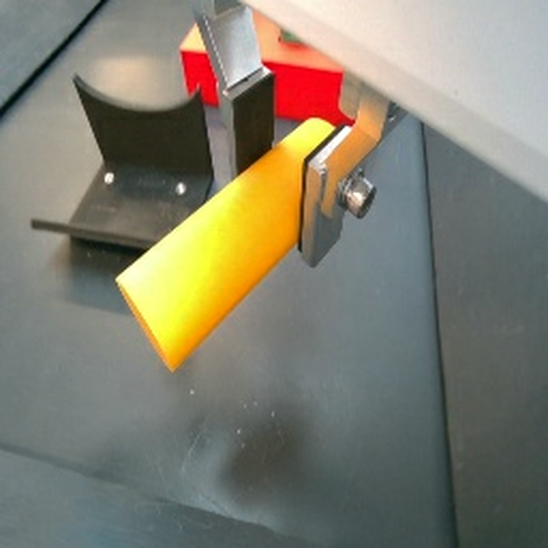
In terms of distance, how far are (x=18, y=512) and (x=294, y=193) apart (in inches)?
7.44

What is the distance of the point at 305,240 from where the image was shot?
14.0 centimetres

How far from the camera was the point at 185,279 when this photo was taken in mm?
117

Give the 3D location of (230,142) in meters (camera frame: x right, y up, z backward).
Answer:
(-0.017, 0.044, -0.149)

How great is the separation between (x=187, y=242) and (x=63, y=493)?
5.88 inches

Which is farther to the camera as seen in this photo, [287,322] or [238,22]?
[287,322]

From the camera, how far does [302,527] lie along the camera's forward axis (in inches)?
7.62

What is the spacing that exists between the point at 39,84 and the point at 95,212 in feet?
0.789

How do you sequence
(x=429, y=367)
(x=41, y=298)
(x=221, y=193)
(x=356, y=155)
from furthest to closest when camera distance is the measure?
1. (x=41, y=298)
2. (x=429, y=367)
3. (x=221, y=193)
4. (x=356, y=155)

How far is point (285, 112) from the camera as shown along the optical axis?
37.7 cm

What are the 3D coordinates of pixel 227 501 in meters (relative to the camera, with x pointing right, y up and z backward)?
(-0.024, -0.104, -0.201)

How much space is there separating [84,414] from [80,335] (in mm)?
51

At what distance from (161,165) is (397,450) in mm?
279

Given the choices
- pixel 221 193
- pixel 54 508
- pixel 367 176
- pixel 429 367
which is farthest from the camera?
pixel 367 176

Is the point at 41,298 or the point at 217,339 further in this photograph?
the point at 41,298

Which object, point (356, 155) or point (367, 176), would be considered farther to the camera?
point (367, 176)

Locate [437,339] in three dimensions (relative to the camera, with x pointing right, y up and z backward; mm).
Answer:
(126, -36, -246)

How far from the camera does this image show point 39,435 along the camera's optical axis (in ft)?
0.737

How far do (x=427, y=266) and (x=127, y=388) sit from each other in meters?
0.246

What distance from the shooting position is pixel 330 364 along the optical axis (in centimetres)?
24.0

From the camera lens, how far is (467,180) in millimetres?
275

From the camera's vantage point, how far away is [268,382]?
0.236 m

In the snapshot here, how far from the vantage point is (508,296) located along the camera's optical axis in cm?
21.0
